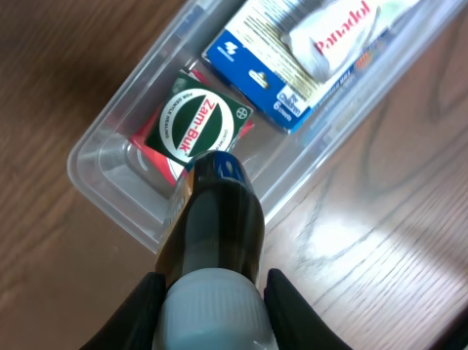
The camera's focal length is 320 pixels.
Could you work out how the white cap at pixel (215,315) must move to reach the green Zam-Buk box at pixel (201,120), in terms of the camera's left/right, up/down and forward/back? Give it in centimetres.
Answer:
0.5 cm to the left / 7.1 cm up / 17.0 cm forward
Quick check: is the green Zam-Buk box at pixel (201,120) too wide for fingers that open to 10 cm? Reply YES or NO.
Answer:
NO
